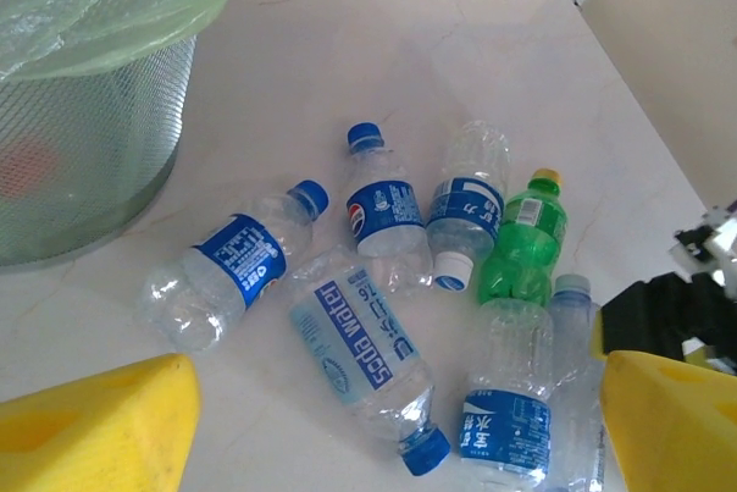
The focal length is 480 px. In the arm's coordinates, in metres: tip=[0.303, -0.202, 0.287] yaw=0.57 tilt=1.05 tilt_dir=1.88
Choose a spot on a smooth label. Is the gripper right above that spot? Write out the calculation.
Smooth label: at (505, 429)
Going straight down, the gripper lands at: (230, 454)
Offset right in the image ≈ 0.172 m
Offset up in the image ≈ 0.017 m
Image right, in the arm's axes = (cos(yaw), sin(yaw)) = (cos(0.57), sin(0.57)) = (0.842, 0.540)
Image up, in the arm's axes = (-sin(yaw), cos(yaw)) = (-0.540, 0.842)
Move = offset right · image right + offset up · image up = 0.172 · (0.842, 0.540) + 0.017 · (-0.540, 0.842) = (0.136, 0.107) m
New position = tip + move = (0.303, -0.202) + (0.136, 0.107) = (0.439, -0.095) m
Length of the move = √(0.136² + 0.107²) = 0.173 m
Lined up (within 0.02 m)? 0.173 ≥ 0.02, so no
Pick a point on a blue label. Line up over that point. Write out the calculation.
Blue label: at (242, 248)
Going straight down, the gripper lands at: (230, 454)
Offset right in the image ≈ -0.019 m (as if seen from straight overhead; perspective puts the point's pixel right of the landing spot)
Offset up in the image ≈ 0.115 m
Image right, in the arm's axes = (cos(yaw), sin(yaw)) = (cos(0.57), sin(0.57)) = (0.842, 0.540)
Image up, in the arm's axes = (-sin(yaw), cos(yaw)) = (-0.540, 0.842)
Move = offset right · image right + offset up · image up = -0.019 · (0.842, 0.540) + 0.115 · (-0.540, 0.842) = (-0.078, 0.087) m
New position = tip + move = (0.303, -0.202) + (-0.078, 0.087) = (0.225, -0.115) m
Length of the move = √((-0.078)² + 0.087²) = 0.117 m
Already lined up (within 0.02 m)? 0.117 ≥ 0.02, so no
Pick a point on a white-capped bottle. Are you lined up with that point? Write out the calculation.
White-capped bottle: at (467, 205)
Going straight down, the gripper lands at: (230, 454)
Offset right in the image ≈ 0.152 m
Offset up in the image ≈ 0.183 m
Image right, in the arm's axes = (cos(yaw), sin(yaw)) = (cos(0.57), sin(0.57)) = (0.842, 0.540)
Image up, in the arm's axes = (-sin(yaw), cos(yaw)) = (-0.540, 0.842)
Move = offset right · image right + offset up · image up = 0.152 · (0.842, 0.540) + 0.183 · (-0.540, 0.842) = (0.029, 0.236) m
New position = tip + move = (0.303, -0.202) + (0.029, 0.236) = (0.332, 0.034) m
Length of the move = √(0.029² + 0.236²) = 0.238 m
Lined up (within 0.02 m)? 0.238 ≥ 0.02, so no
